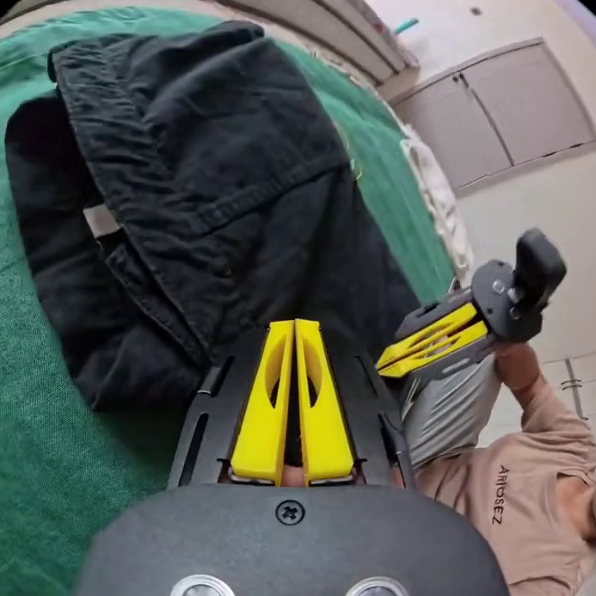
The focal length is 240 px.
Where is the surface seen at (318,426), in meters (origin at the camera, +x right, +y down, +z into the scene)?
(0.007, 0.040, 0.069)

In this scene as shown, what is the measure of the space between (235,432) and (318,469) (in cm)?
2.8

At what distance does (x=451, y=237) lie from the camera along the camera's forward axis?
834 millimetres

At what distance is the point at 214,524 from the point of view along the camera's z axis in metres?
0.036

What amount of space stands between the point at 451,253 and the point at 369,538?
0.995 metres

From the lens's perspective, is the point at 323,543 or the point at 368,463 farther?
the point at 368,463

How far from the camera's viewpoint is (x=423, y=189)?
2.604 feet

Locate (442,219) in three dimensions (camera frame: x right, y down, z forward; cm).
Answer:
(54.5, -31.0, 81.0)

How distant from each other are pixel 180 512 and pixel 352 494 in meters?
0.041

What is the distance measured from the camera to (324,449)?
0.203 ft

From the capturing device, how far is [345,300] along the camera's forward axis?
0.926 feet

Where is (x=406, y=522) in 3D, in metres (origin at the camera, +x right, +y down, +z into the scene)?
(0.025, 0.050, 0.036)

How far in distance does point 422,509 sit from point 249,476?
4.7 cm

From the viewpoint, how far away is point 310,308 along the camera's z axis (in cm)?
24.1

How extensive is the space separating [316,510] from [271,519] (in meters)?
0.010

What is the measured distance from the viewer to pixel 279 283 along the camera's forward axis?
0.705ft

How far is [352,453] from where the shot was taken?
61 millimetres

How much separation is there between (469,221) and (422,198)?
1809mm

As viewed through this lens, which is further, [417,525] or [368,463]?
[368,463]

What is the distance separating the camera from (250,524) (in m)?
0.037

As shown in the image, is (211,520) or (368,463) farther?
(368,463)
